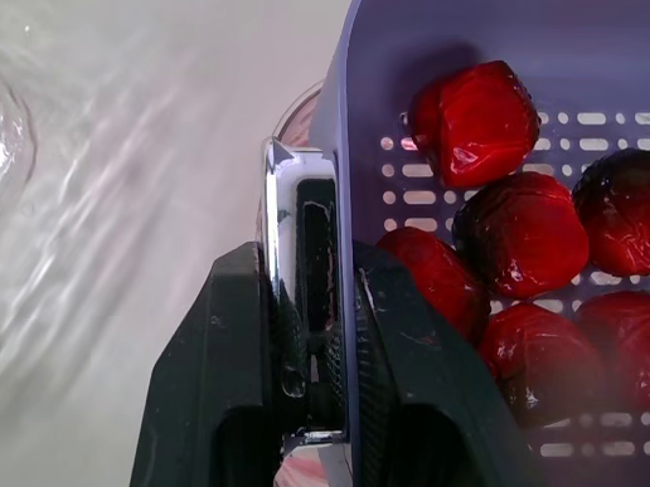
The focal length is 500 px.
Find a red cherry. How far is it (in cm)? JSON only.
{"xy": [474, 121], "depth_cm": 11.9}
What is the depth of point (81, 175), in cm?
22.5
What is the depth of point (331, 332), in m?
0.072
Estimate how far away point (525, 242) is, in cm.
11.5
